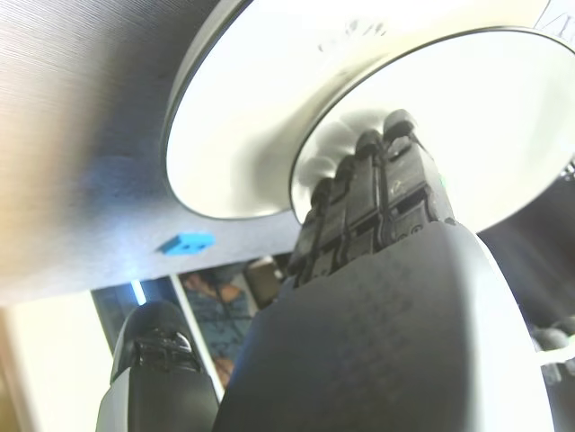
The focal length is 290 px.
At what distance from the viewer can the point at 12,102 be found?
0.085 meters

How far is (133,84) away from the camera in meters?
0.099

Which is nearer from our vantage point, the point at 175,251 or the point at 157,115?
the point at 157,115

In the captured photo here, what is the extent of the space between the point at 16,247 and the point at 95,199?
2.13 inches

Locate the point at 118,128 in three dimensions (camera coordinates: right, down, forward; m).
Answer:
(-0.073, -0.039, 0.113)

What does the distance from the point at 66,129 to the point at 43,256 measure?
11.5 centimetres

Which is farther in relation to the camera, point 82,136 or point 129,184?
point 129,184

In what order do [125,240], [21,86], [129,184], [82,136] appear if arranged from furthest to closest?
[125,240], [129,184], [82,136], [21,86]

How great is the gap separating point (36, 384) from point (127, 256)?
33.0cm

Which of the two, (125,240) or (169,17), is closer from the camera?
(169,17)

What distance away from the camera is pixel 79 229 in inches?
6.51

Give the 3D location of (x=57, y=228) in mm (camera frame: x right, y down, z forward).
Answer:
(-132, -1, 155)

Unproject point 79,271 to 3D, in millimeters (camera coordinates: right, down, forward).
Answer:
(-167, 30, 215)

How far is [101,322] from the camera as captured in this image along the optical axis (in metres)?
0.446

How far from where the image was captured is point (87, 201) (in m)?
0.146

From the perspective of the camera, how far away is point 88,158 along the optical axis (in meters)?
0.120

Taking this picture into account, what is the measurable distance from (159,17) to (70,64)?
0.095 feet

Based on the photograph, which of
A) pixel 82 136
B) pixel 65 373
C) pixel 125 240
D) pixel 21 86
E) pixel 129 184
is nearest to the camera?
pixel 21 86

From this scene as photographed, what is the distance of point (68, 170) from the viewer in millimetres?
121

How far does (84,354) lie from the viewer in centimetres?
41.9

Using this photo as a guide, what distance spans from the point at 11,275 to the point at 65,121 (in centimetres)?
13.9

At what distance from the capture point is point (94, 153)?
0.119 meters
